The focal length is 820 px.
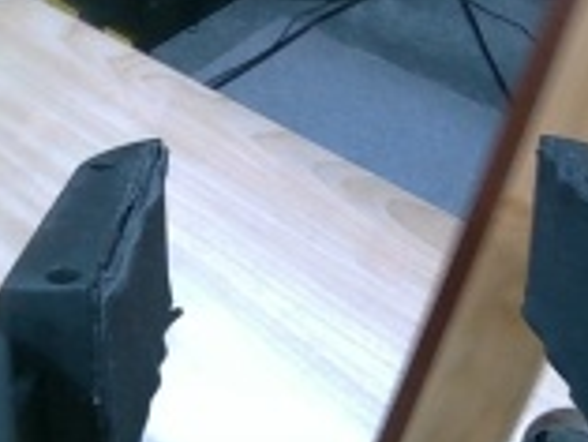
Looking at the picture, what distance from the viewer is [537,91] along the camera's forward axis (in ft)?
0.463

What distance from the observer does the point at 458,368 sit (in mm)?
164

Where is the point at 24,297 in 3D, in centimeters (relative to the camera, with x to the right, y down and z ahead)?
(-2.3, 0.6, 6.9)

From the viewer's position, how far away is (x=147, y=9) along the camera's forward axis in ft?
0.653

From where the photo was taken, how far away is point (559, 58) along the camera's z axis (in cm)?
13.8

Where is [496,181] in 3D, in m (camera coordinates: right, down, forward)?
(0.037, -0.007, 0.150)

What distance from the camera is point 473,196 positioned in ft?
0.504

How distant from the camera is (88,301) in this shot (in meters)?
0.069

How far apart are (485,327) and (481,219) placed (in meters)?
0.021

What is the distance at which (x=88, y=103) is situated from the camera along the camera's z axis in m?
0.219

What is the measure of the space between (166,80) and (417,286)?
0.080 metres

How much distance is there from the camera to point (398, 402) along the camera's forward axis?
0.174 m

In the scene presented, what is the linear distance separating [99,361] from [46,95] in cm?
17.2

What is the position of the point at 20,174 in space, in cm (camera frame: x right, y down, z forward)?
(-8.2, -1.4, 24.2)

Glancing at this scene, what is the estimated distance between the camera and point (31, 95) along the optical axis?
23.0cm
